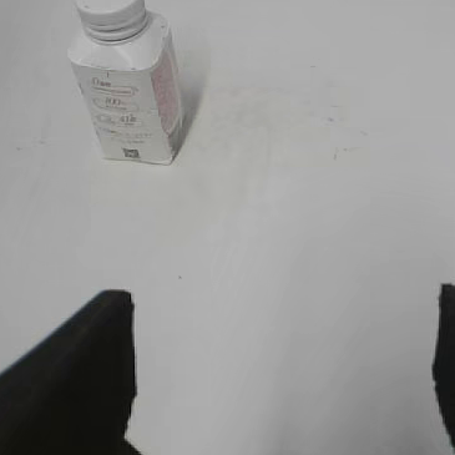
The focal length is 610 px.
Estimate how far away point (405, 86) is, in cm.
48.9
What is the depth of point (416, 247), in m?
0.398
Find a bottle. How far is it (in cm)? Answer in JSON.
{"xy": [129, 96], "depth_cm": 39.1}
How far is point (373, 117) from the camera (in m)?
0.469
